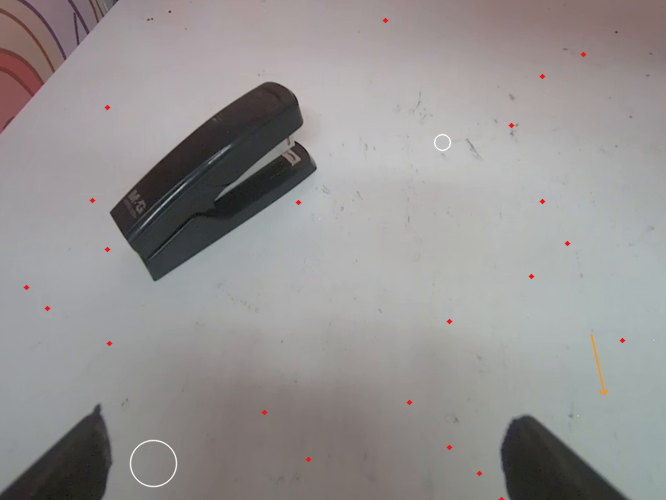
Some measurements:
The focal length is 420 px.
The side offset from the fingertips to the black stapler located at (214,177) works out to 1.6 inches to the left.
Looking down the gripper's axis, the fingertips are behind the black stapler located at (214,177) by 4.5 inches.
